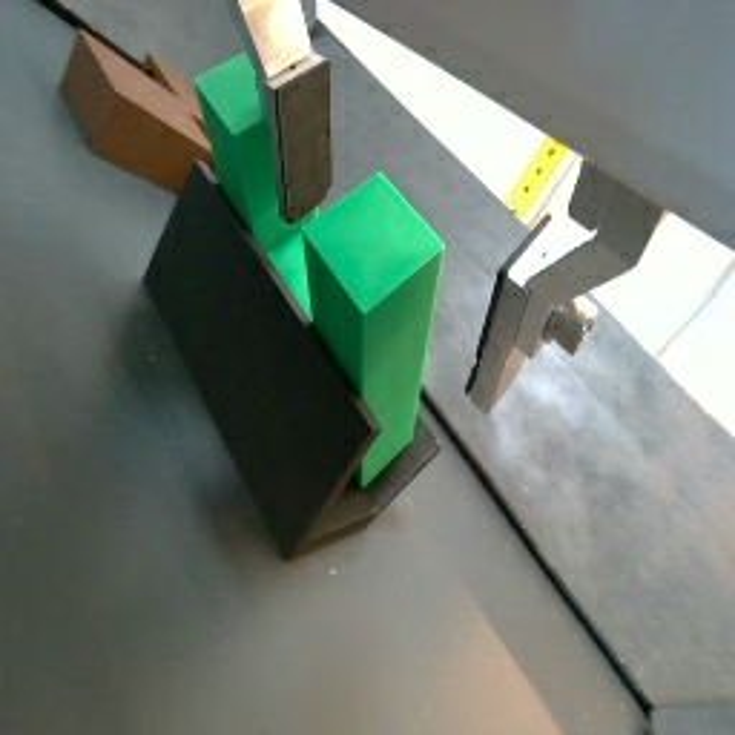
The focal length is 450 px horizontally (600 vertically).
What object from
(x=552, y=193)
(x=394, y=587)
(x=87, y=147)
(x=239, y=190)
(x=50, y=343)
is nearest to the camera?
(x=50, y=343)

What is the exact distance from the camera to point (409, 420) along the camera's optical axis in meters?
0.194

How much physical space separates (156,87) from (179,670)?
0.285 meters

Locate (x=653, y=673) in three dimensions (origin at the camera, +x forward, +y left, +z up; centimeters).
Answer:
(29.6, -19.6, -15.1)

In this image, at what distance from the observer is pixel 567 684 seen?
239 mm

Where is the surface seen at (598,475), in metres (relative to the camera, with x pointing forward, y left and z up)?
(0.354, -0.190, -0.062)

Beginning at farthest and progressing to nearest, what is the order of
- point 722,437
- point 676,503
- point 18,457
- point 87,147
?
point 722,437 → point 676,503 → point 87,147 → point 18,457

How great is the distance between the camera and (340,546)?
0.592ft

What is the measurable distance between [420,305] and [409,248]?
0.016 m

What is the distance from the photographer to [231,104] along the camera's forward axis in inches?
6.08

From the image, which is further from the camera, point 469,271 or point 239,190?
point 469,271

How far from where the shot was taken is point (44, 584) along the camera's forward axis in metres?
0.098

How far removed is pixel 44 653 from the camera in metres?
0.090

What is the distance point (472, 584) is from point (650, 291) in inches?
14.87

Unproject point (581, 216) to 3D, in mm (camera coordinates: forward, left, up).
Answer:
(95, -47, 25)

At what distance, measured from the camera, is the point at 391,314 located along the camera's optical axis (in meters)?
0.129

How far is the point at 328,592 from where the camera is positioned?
6.24 inches

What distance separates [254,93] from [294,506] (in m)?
0.109

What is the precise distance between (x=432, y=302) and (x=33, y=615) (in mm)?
118

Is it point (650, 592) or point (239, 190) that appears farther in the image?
point (650, 592)

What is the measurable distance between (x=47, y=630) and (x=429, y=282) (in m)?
0.113

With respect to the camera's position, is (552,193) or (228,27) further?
(552,193)

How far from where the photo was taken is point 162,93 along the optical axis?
297 millimetres
